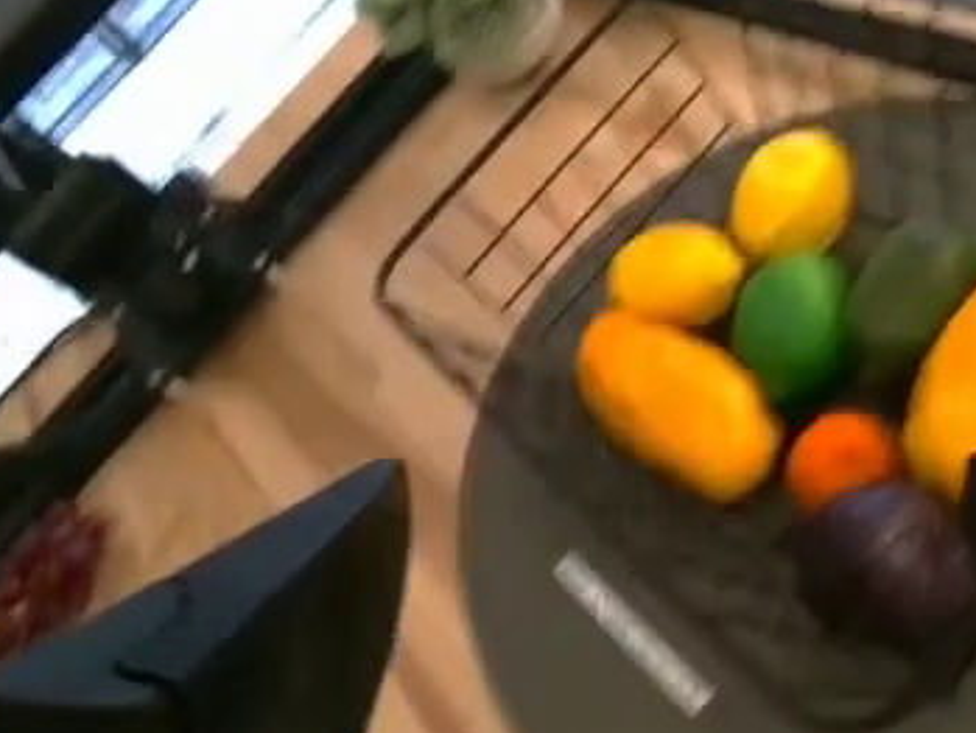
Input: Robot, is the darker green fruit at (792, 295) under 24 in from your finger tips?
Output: Yes.
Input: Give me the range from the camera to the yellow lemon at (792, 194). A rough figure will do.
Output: 16 in.
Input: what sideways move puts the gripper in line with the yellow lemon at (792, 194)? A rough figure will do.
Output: 3 in to the right.
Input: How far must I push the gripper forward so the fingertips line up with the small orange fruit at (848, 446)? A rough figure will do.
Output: 9 in.
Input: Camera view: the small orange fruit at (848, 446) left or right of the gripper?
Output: Right.
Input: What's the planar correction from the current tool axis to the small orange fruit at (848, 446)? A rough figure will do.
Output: 3 in to the right; 4 in down.
